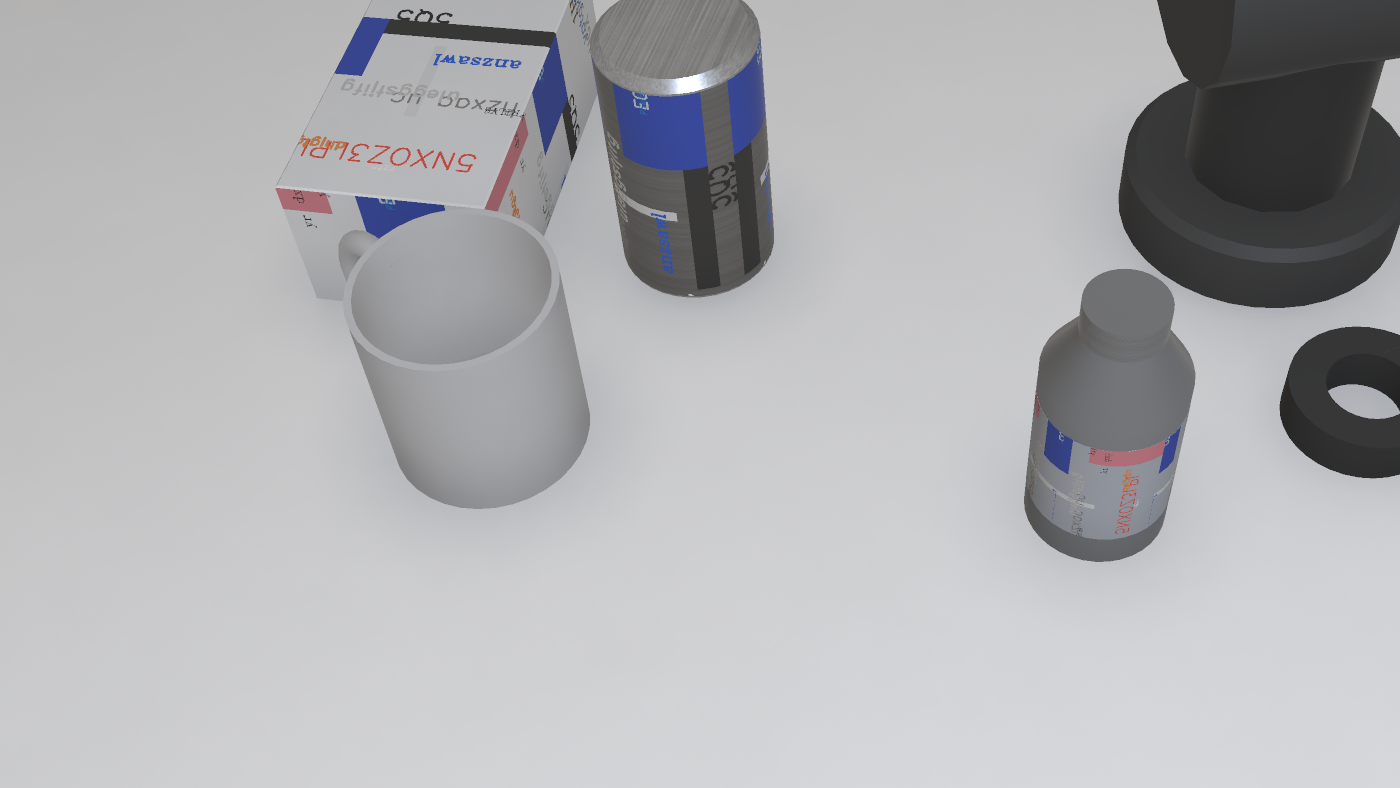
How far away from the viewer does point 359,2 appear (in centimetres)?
88.7

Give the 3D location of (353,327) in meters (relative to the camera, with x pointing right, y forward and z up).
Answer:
(-0.126, 0.630, 0.024)

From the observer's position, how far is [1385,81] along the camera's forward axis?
2.589 feet

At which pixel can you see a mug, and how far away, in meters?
[461,313], 0.705 meters

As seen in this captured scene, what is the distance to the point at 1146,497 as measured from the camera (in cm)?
61.4

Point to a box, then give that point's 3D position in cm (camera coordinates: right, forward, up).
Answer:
[441,121], at (-10.8, 72.1, 11.4)

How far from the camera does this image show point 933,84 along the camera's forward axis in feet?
2.67

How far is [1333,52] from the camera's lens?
2.040 ft

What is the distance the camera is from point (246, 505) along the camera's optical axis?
2.265ft

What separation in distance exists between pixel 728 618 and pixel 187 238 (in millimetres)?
325

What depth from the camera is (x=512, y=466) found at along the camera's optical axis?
66.3cm

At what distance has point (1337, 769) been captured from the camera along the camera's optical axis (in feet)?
1.91

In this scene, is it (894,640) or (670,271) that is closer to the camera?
(894,640)

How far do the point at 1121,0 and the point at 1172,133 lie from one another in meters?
0.14

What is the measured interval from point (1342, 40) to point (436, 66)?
14.39 inches

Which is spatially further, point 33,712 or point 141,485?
point 141,485

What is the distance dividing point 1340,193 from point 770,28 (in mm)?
286

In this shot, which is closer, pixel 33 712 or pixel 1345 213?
pixel 33 712

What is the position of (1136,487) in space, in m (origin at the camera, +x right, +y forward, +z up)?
(0.153, 0.606, -0.033)
